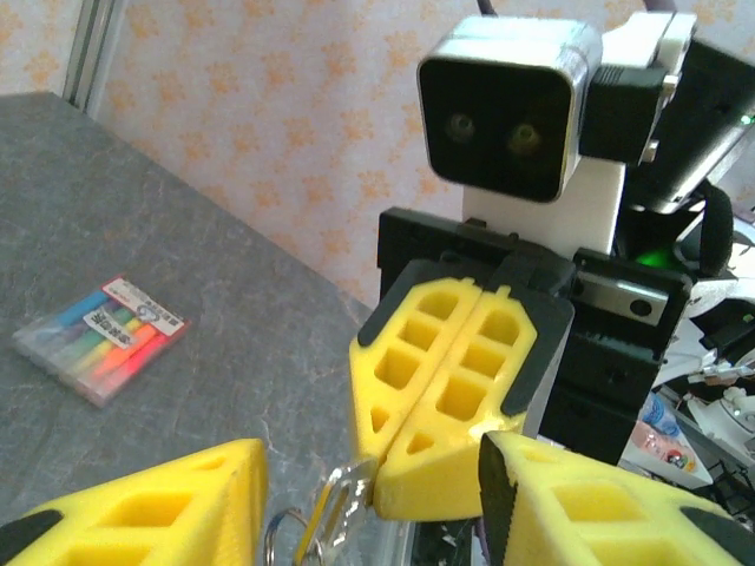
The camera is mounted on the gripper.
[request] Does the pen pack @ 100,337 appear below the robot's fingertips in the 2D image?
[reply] No.
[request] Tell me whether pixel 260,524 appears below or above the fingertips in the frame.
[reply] In the frame, pixel 260,524 is below the fingertips.
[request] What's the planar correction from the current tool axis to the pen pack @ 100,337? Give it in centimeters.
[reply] It's 26.3 centimeters to the left and 16.5 centimeters down.
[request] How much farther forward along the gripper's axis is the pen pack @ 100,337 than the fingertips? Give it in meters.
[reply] 0.299 meters forward.
